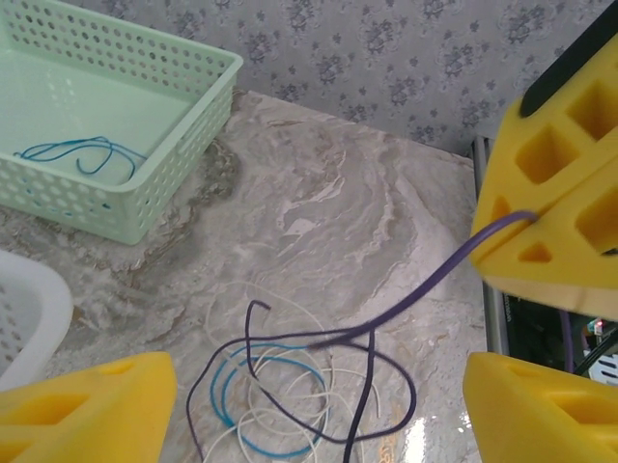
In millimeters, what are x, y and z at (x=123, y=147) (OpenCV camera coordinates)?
(-205, -92, 405)

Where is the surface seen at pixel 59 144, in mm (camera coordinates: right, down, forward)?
(-274, -95, 404)

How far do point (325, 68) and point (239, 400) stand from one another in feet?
1.60

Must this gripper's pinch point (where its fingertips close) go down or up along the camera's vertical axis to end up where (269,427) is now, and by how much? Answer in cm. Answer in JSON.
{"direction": "down", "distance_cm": 10.6}

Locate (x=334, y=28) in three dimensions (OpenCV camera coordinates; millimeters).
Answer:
(30, -289, 535)

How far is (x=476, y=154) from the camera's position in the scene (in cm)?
56.7

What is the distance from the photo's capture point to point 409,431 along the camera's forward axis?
28.8 cm

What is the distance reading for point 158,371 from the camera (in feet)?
0.28

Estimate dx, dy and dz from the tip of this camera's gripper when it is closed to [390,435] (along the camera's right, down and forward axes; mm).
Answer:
(57, 118, 190)

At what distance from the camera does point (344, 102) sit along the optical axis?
61.1 centimetres

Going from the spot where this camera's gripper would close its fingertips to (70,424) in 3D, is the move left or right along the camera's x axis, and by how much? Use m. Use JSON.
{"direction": "left", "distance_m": 0.040}

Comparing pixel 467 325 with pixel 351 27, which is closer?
pixel 467 325

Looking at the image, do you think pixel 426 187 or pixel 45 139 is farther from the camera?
pixel 426 187

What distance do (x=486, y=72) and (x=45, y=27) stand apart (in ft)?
1.91

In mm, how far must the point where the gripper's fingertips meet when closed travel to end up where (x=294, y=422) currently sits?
212

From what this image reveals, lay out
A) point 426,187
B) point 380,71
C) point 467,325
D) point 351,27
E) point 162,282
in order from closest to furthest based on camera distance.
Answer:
point 162,282
point 467,325
point 426,187
point 351,27
point 380,71

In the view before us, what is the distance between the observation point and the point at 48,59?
1.628 feet

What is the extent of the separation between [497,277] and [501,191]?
2.0cm

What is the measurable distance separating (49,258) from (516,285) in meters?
0.36

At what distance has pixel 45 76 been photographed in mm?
476

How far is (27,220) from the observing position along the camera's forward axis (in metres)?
0.34

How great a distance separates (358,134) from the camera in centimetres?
53.4

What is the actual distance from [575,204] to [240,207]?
0.35 m

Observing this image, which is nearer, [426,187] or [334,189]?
[334,189]

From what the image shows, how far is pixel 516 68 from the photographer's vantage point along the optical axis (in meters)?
0.52

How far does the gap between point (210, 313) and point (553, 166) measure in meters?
0.28

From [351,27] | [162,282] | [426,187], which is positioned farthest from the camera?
[351,27]
